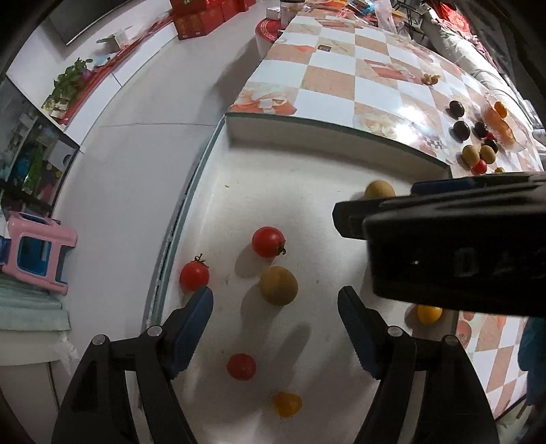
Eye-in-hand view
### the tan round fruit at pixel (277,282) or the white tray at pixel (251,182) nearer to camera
The tan round fruit.

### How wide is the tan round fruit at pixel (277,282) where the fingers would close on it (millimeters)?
25 millimeters.

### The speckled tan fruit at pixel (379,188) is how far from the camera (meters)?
0.140 meters.

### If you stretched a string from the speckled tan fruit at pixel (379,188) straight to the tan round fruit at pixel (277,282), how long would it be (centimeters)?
10.0 centimeters.

